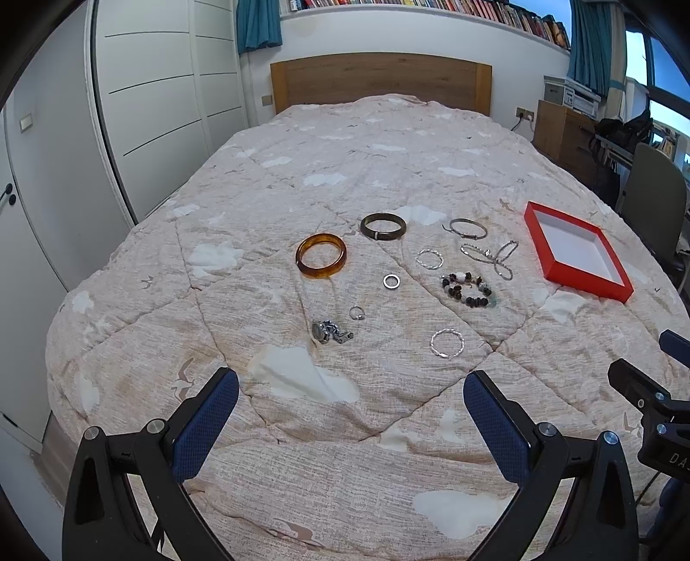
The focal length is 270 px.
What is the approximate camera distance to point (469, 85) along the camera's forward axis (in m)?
1.29

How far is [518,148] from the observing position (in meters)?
0.90

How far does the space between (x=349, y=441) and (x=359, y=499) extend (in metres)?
0.06

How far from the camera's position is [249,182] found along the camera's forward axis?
62.5 centimetres

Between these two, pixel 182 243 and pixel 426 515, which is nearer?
pixel 426 515

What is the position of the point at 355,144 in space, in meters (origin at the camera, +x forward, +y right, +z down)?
(0.825, 0.019, -0.523)

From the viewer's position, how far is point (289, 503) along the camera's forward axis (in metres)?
0.14

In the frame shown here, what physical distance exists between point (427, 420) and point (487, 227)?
35.9cm

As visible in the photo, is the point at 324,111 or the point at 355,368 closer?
the point at 355,368

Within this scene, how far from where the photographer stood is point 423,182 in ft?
1.87

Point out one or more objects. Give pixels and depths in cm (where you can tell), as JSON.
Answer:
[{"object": "looped silver chain", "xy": [492, 257]}, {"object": "tiny ring", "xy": [357, 312]}, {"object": "quilt", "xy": [345, 475], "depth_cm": 17.3}, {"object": "plain silver ring", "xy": [391, 282]}, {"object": "thin silver cuff", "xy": [468, 229], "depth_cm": 42.2}, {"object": "amber bangle", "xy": [321, 261]}]

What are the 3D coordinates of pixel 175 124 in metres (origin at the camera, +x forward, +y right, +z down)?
(0.900, -0.866, -0.839)

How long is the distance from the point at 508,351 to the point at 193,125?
1624 mm

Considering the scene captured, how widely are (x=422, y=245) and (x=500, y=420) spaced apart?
13.52 inches

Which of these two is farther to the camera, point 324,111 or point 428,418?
point 324,111

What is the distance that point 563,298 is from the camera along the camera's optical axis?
0.976 feet

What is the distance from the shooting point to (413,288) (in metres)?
0.34

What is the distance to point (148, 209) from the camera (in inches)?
34.25
